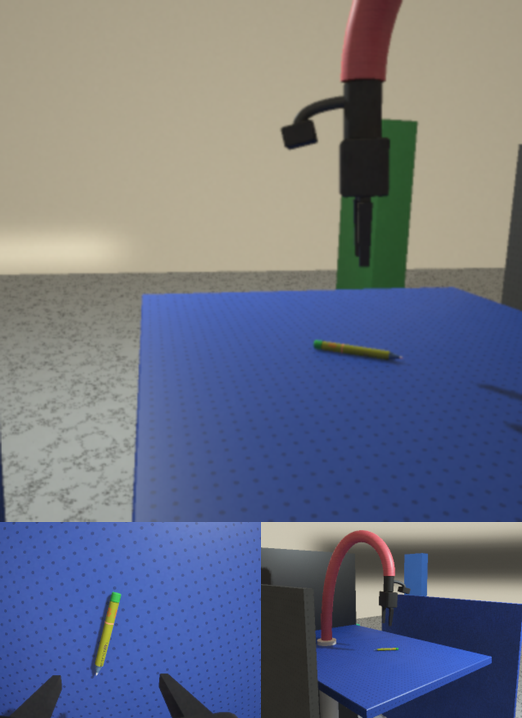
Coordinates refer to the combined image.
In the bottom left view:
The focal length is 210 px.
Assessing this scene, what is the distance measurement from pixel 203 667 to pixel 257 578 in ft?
0.494

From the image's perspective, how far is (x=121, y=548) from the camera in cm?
23.5

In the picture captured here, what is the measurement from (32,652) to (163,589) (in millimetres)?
185

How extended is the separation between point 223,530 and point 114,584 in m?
0.161

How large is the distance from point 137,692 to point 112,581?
15.5 centimetres

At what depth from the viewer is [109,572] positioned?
0.786ft

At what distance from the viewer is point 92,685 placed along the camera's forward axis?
27.1 cm

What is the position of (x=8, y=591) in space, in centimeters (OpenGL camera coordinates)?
(-15.2, 3.7, -23.0)

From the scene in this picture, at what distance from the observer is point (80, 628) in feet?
0.824

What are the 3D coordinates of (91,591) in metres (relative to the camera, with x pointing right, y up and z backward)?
(-0.045, 0.034, -0.243)

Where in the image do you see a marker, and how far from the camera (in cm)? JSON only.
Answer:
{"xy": [107, 631], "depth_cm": 24.4}

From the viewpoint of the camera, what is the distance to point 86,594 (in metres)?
0.242

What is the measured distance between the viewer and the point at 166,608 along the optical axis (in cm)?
25.8

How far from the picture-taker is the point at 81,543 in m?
0.228

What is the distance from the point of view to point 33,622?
24.3cm

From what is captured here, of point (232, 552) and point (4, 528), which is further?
point (232, 552)
